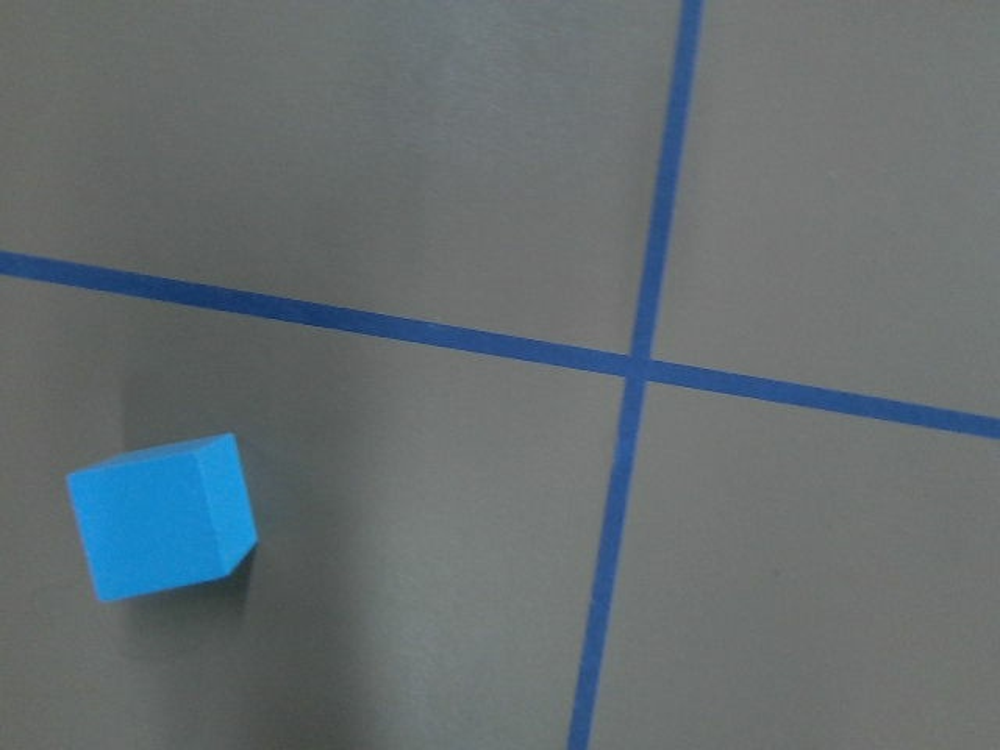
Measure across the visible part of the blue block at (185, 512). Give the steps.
Real size ≈ 6.5 cm
Edges: (81, 536), (247, 498)
Apparent size = √((247 − 81)² + (536 − 498)²) = 170 px
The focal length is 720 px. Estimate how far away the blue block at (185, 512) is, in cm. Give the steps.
Distance = focal length × real size ÷ apparent size = 720 × 6.5 ÷ 170 = 27.5 cm
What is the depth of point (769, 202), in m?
0.335
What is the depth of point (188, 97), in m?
0.310
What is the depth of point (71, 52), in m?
0.305
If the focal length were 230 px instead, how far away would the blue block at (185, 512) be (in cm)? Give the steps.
Distance = focal length × real size ÷ apparent size = 230 × 6.5 ÷ 170 = 8.8 cm
